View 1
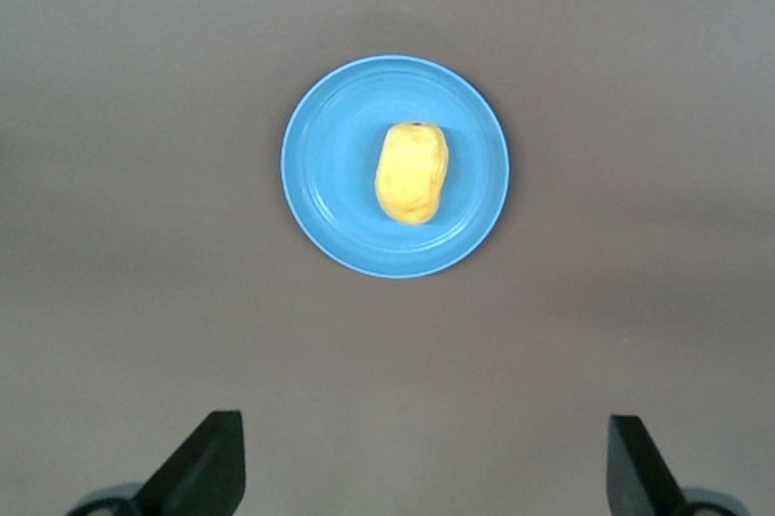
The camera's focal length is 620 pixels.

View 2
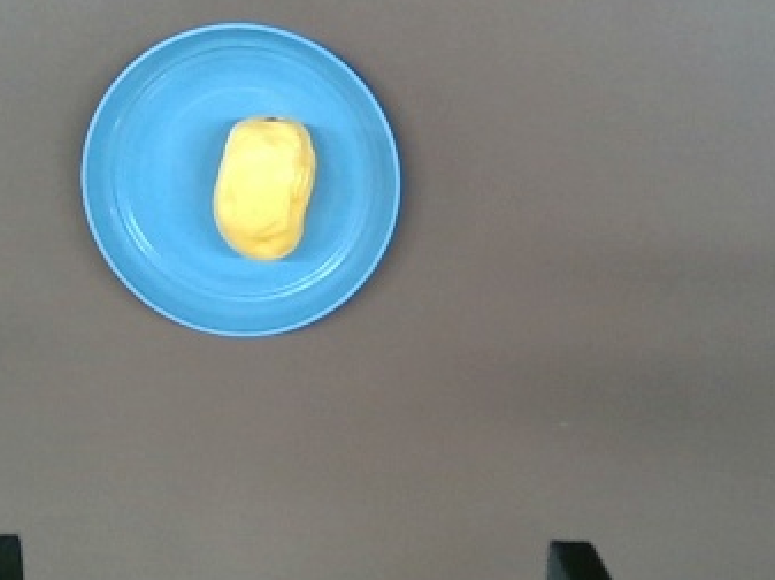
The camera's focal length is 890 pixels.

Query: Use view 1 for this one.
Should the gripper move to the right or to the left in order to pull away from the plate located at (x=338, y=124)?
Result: Right.
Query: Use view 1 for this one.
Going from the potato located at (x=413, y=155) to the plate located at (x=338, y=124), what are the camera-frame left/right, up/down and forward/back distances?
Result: 7cm to the left, 3cm up and 4cm forward.
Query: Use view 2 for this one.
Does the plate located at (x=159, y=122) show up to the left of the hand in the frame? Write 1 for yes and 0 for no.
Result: 1
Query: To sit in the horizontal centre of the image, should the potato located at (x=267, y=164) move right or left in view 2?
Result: Right.
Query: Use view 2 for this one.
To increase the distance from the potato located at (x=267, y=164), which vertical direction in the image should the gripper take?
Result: Down.
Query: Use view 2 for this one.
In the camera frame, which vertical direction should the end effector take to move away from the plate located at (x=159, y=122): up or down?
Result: Down.
